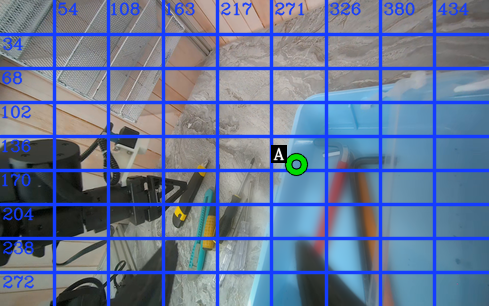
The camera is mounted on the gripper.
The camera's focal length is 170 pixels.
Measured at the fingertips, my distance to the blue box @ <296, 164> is 156 mm.
